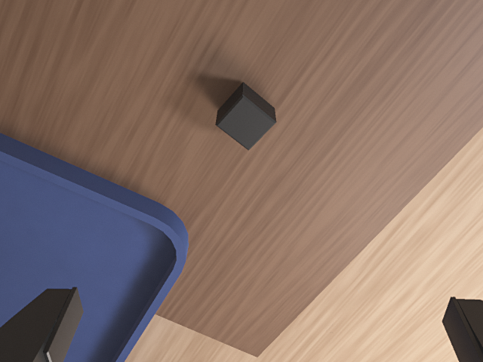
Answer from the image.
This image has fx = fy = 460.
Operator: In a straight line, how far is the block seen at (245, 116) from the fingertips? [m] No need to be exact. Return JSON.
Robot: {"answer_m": 0.13}
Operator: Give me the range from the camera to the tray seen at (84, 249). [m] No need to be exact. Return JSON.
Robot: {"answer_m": 0.32}
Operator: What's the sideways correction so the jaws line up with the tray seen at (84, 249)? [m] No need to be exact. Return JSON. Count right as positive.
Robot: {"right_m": -0.12}
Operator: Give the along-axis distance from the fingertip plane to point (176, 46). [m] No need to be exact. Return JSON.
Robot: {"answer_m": 0.16}
